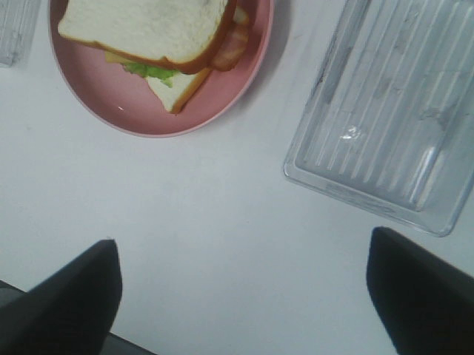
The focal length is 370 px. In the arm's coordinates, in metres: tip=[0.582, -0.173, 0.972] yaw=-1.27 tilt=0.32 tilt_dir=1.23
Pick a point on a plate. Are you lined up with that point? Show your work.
Plate: at (115, 95)
Spot straight below the gripper: (294, 156)
Gap right in the image ≈ -0.172 m
Gap up in the image ≈ 0.052 m
Image right, in the arm's axes = (cos(yaw), sin(yaw)) = (cos(-1.27), sin(-1.27)) = (0.296, -0.955)
Image up, in the arm's axes = (-sin(yaw), cos(yaw)) = (0.955, 0.296)
Move = gap right * image right + gap up * image up = -0.172 * (0.296, -0.955) + 0.052 * (0.955, 0.296) = (-0.001, 0.180) m
Goal = tip + move = (0.582, -0.173) + (-0.001, 0.180) = (0.581, 0.007) m
Distance to move = sqrt((-0.001)^2 + 0.180^2) = 0.180 m
Lined up (within 0.02 m)? 0.180 >= 0.02, so no
